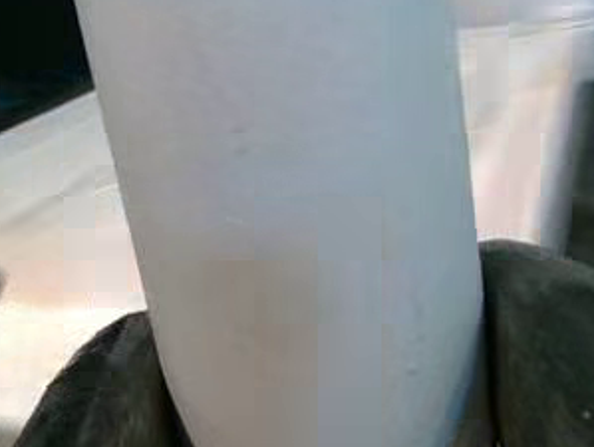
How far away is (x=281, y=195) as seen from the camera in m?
0.067

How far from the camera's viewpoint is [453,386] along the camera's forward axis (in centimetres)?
7.5

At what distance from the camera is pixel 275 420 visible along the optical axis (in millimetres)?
73

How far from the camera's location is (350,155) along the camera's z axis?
0.219 ft

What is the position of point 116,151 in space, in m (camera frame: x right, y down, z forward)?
(-0.016, -0.006, 0.071)

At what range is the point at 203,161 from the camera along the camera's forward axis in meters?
0.066

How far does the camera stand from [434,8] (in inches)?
2.71

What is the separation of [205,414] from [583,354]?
3.3cm

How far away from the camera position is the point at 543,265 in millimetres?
80

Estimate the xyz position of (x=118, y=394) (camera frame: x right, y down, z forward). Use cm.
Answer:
(-1.6, 1.5, 7.1)

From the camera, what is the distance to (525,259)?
8.1cm

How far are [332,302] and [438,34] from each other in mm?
25

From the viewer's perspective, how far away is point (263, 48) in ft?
0.210

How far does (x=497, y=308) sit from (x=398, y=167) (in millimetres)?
19

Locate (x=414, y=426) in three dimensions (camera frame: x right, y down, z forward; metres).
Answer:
(0.011, 0.019, 0.074)

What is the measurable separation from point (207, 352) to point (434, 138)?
0.027m
